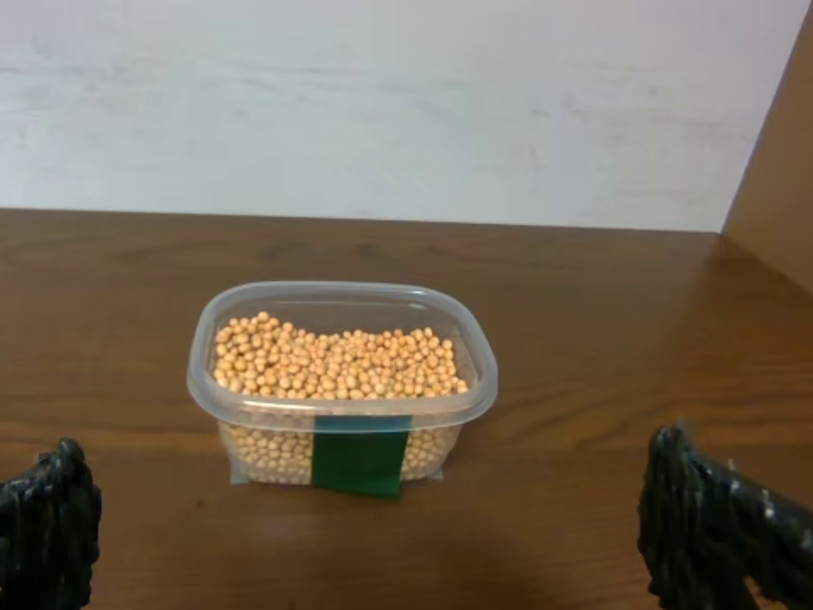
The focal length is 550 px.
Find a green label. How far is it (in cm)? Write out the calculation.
Location: (356, 458)
Edges: (314, 449), (402, 457)
Size in pixels = sqrt((402 - 314)^2 + (457 - 449)^2) = 88 px
Physical size ≈ 4.5 cm
Distance from the camera = focal length * physical size / size in pixels = 550 * 4.5 / 88 = 28.1 cm
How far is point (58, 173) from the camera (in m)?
0.561
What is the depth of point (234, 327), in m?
0.311
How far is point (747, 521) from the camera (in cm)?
6.8
